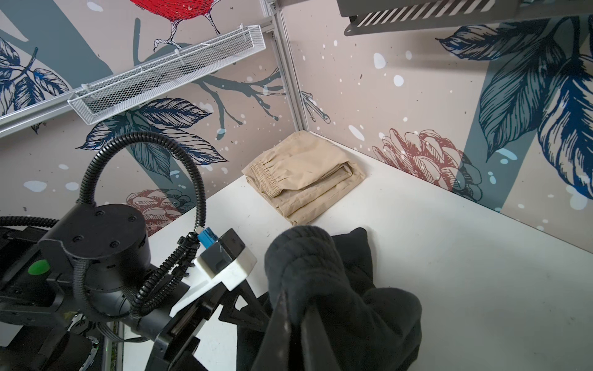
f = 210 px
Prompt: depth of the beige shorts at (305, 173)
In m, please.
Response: Approximately 0.564 m

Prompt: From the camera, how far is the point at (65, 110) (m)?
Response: Approximately 0.461 m

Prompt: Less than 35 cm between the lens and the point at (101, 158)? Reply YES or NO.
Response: YES

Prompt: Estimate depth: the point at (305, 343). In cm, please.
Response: Approximately 6.6 cm

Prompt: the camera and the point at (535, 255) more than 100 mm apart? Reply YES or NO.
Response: YES

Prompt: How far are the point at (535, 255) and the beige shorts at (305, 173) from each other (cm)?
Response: Approximately 44.6 cm

